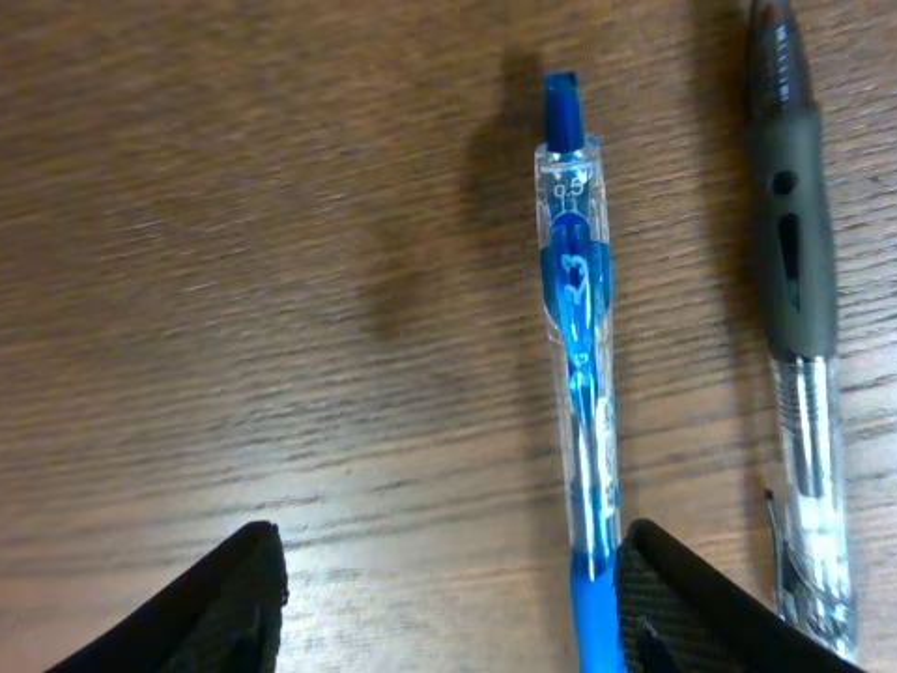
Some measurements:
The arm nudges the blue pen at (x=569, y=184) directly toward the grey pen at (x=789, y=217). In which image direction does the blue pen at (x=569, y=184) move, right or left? right
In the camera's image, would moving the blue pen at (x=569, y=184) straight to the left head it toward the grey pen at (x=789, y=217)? no
